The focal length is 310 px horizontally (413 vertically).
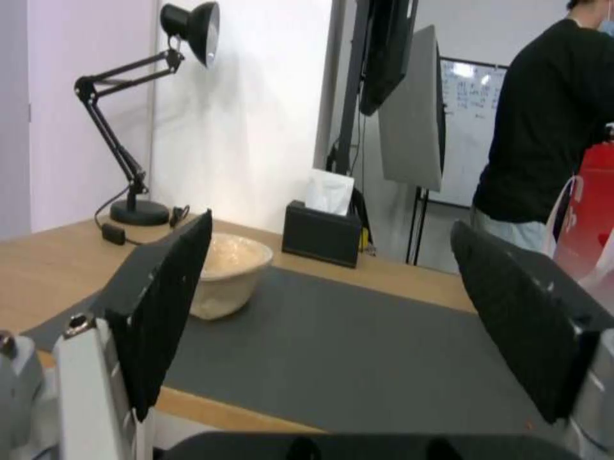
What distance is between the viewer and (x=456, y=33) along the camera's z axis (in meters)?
2.673

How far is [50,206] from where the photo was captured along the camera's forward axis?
1035 millimetres

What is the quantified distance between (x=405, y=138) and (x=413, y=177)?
19.7 cm

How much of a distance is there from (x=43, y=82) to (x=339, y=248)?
1.007 meters

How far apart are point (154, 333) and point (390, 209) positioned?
3180 mm

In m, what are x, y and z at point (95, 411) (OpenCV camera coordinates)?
(-0.041, 0.026, 0.061)

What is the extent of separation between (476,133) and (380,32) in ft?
6.732

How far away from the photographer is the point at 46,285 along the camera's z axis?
0.479 m

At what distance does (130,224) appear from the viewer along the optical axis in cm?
79.1

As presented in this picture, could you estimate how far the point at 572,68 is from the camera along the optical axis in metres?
1.115

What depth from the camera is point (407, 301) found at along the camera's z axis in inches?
26.64

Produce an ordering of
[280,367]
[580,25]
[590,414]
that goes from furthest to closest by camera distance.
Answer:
1. [580,25]
2. [280,367]
3. [590,414]

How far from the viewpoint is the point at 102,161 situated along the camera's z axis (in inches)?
39.14

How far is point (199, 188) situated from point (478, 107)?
8.309ft

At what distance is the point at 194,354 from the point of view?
15.86 inches

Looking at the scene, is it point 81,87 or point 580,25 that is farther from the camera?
point 580,25

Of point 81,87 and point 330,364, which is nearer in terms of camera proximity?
point 330,364

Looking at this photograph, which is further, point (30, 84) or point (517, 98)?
point (517, 98)

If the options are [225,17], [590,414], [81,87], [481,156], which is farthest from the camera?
[481,156]

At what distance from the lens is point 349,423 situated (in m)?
0.347

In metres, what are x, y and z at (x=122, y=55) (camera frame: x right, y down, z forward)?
(-0.557, -0.409, 0.944)

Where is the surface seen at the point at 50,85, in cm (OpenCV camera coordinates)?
(-80.2, -35.0, 97.6)

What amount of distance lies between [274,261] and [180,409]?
0.415 meters
